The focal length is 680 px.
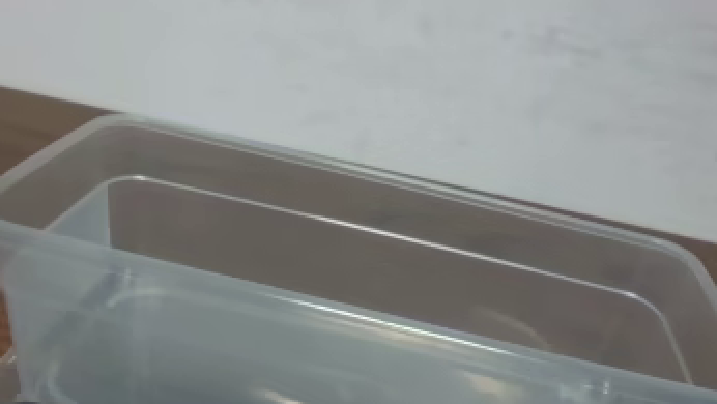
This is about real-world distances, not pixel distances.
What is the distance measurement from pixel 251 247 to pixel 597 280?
0.193 meters

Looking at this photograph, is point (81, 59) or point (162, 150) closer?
point (162, 150)

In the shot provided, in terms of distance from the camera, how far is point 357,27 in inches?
22.59

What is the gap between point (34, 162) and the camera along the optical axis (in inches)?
11.89

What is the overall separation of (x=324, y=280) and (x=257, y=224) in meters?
0.051

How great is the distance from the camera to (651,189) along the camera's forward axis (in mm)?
591

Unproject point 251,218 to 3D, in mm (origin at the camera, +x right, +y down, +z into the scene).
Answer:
(-60, 10, 379)

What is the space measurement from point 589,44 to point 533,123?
0.077 meters

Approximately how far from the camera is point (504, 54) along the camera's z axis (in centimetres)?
56.4

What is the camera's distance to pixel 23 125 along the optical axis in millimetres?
581

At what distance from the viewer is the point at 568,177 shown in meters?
0.598

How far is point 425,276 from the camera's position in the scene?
1.245 feet

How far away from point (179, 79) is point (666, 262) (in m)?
0.444

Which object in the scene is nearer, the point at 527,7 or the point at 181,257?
the point at 181,257

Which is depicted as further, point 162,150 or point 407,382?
point 162,150

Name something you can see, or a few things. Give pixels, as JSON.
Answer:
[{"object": "clear tub", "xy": [365, 328]}]

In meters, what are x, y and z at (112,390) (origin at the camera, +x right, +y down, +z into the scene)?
(-0.105, 0.081, 0.283)

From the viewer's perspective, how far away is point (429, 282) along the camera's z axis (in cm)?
38.3
